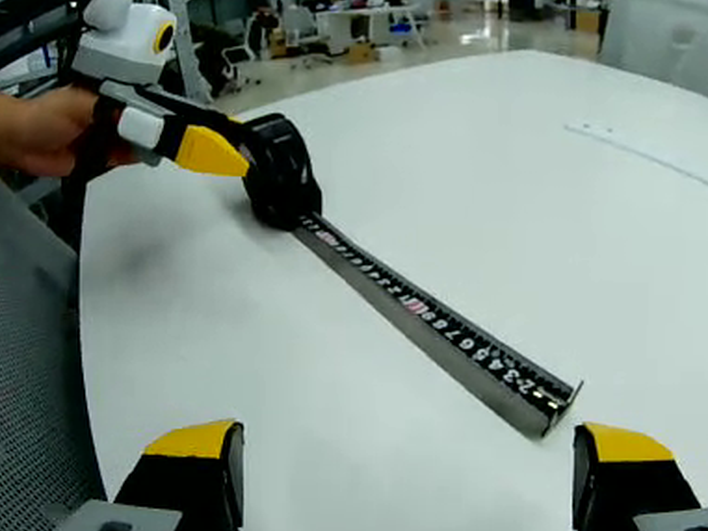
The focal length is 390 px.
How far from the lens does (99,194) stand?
1.514 feet

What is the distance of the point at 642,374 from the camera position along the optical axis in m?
0.169

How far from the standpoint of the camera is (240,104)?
338.0 cm

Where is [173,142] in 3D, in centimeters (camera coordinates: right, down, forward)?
(-11.4, -7.2, 21.7)

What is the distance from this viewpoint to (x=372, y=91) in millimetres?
625

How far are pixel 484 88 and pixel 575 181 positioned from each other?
34.1 centimetres

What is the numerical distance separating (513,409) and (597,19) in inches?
234.63

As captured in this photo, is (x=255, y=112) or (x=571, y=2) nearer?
(x=255, y=112)

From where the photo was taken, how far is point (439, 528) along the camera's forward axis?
13.7 centimetres

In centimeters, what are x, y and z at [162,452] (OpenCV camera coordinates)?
(-5.2, 5.0, 8.8)

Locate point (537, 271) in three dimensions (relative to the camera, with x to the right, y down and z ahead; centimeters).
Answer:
(12.3, 0.6, 24.4)

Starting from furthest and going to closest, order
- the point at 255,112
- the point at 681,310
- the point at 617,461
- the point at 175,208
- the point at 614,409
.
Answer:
the point at 255,112 > the point at 175,208 > the point at 681,310 > the point at 614,409 > the point at 617,461

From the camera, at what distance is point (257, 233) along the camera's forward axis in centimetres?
32.5

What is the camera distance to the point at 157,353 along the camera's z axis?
23.2 cm

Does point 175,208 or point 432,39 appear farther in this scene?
point 432,39

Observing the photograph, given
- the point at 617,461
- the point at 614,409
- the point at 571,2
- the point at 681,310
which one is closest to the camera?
the point at 617,461

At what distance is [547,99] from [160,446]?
2.102 feet

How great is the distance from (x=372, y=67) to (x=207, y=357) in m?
4.139

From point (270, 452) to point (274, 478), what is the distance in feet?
0.047

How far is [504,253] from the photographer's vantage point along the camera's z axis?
0.263 m

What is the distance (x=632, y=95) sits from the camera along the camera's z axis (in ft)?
1.773

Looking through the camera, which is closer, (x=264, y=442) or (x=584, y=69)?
(x=264, y=442)

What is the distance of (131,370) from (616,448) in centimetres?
25.7
